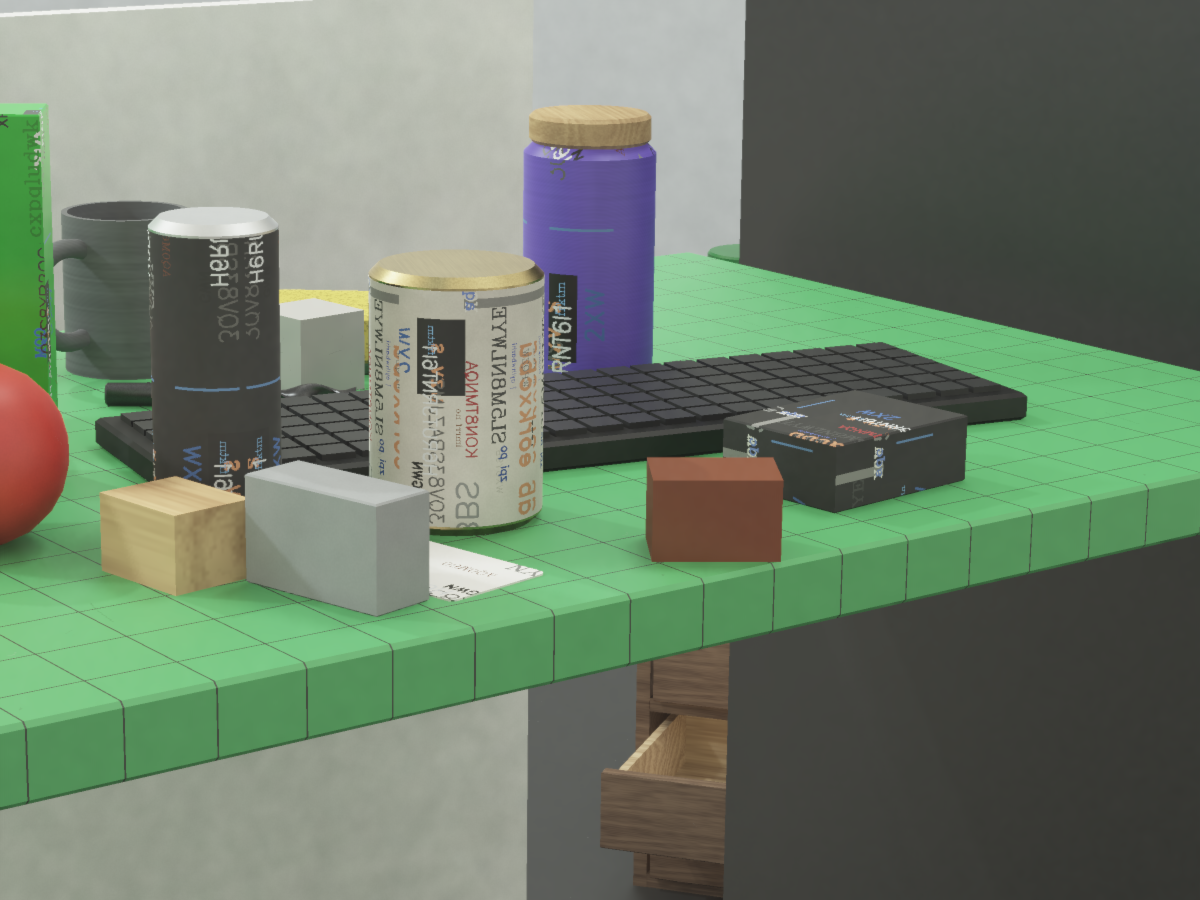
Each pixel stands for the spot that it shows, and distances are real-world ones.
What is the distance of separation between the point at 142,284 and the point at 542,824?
1.537 m

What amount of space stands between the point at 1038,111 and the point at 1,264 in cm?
68.5

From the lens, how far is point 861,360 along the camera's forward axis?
1496mm

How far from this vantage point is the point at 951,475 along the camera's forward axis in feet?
4.331

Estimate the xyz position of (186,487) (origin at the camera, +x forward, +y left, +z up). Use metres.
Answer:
(1.171, 0.165, -0.015)

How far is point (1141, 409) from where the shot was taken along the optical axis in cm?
147.2

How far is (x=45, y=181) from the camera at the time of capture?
1.271 m

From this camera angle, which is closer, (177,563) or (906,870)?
(177,563)

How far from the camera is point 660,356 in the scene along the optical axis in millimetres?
1579

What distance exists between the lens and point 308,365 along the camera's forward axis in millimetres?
1466

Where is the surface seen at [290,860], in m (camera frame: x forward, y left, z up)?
(2.026, 0.214, -0.284)

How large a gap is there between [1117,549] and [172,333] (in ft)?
1.438

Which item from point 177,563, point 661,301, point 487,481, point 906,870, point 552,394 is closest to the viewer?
point 177,563

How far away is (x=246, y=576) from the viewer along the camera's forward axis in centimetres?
115.5

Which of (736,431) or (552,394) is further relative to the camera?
(552,394)

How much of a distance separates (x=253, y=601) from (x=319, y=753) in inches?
35.67

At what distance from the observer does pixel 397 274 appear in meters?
1.208
